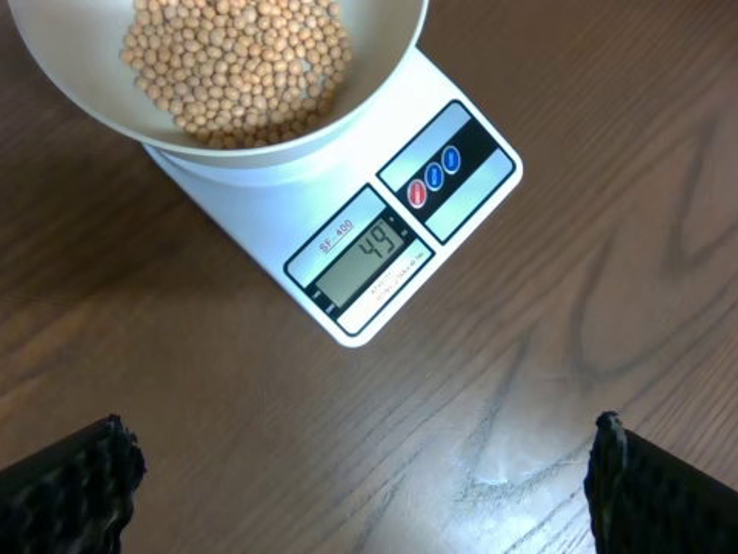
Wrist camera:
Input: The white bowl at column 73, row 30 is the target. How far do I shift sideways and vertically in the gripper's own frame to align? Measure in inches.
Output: It's 5.1in left and 2.9in up.
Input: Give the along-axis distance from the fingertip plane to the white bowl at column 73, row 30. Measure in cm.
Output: Something like 17.2cm.
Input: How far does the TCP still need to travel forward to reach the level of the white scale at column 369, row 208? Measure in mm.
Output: About 194mm along the axis.
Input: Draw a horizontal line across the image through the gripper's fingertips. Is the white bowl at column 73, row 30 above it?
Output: Yes.
